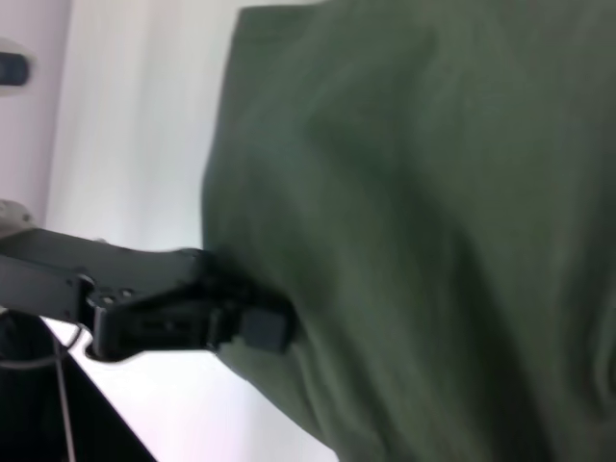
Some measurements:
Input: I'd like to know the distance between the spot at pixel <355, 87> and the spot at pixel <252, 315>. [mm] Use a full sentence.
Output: The vector from the spot at pixel <355, 87> to the spot at pixel <252, 315> has a length of 123 mm.
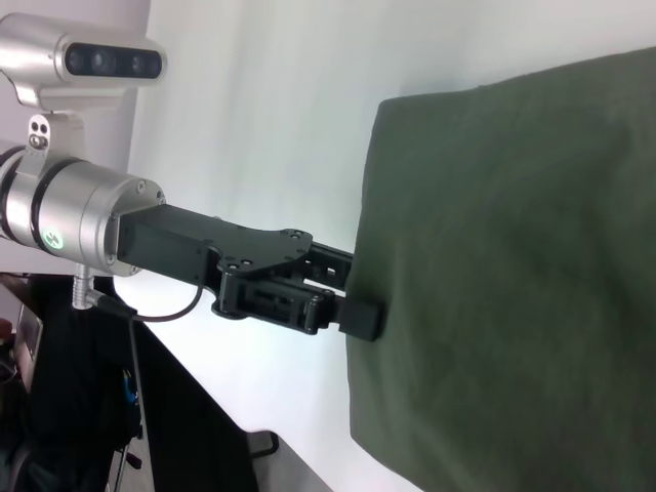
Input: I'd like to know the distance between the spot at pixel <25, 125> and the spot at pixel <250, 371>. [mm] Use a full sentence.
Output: The vector from the spot at pixel <25, 125> to the spot at pixel <250, 371> has a length of 519 mm.
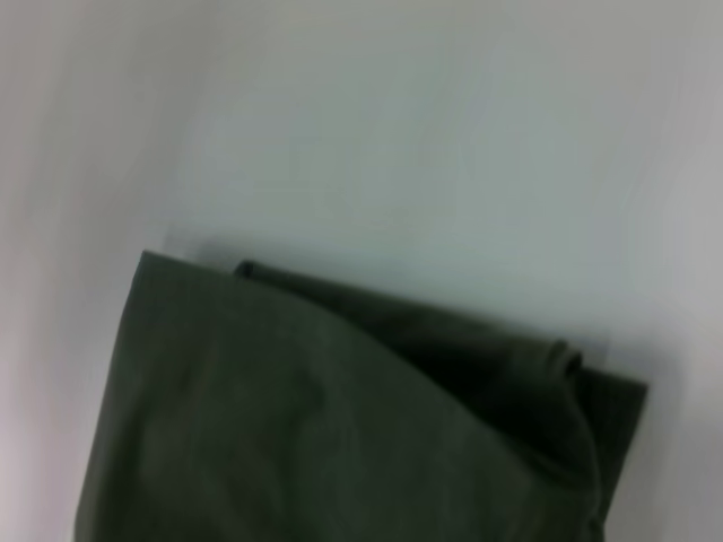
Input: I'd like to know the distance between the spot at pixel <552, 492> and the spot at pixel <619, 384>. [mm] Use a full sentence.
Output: The vector from the spot at pixel <552, 492> to the spot at pixel <619, 384> has a length of 45 mm.
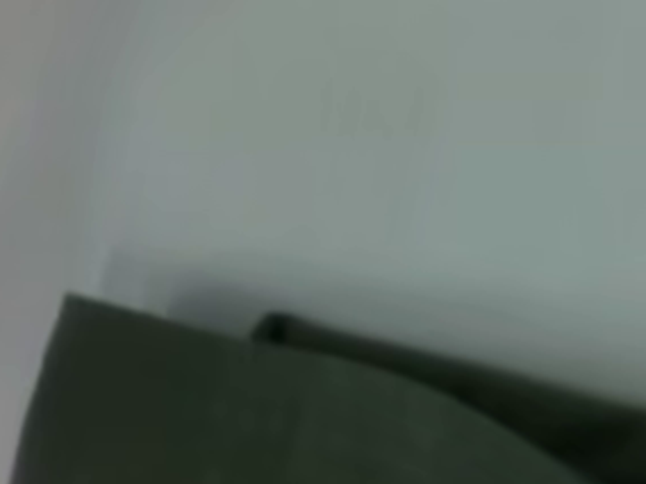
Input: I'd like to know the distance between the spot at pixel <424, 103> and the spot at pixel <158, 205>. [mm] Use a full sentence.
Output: The vector from the spot at pixel <424, 103> to the spot at pixel <158, 205> has a length of 96 mm.
